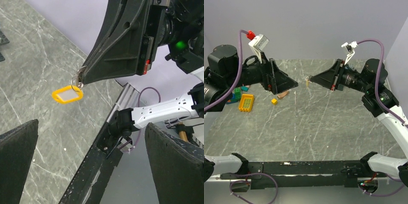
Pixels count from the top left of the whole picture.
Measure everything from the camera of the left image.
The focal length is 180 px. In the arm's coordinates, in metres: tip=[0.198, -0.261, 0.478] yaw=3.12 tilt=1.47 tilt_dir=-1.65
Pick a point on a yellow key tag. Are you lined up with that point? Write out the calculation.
Yellow key tag: pixel (67, 94)
Going straight down, the gripper lands at: (11, 189)
Error right in the picture ~ -0.006 m, ignoring height (the point only appears right of the landing spot because of the viewpoint)
Error up in the picture ~ 0.060 m
Picture right, in the arm's axes = (cos(yaw), sin(yaw)) = (cos(3.12), sin(3.12)) = (-1.000, 0.022)
Picture up, in the arm's axes = (-sin(yaw), cos(yaw)) = (-0.022, -1.000)
Move = error right * picture right + error up * picture up = -0.006 * (-1.000, 0.022) + 0.060 * (-0.022, -1.000) = (0.005, -0.060) m
Goal = tip + move = (0.198, -0.261) + (0.005, -0.060) = (0.203, -0.321) m
Length of the move = sqrt(0.005**2 + (-0.060)**2) = 0.060 m
Lined up (within 0.02 m)? 0.060 >= 0.02, so no
